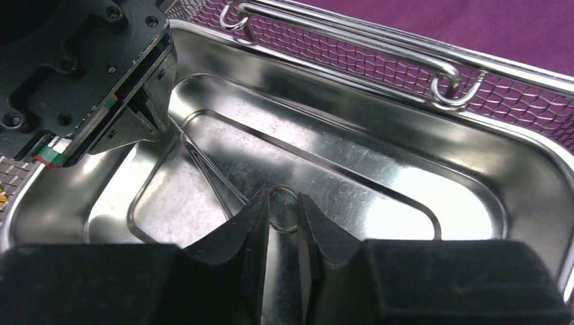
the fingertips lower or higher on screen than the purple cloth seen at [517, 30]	Lower.
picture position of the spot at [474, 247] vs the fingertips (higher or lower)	Lower.
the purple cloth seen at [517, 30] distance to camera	18.1 centimetres.
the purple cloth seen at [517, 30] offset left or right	Right 14.7 centimetres.
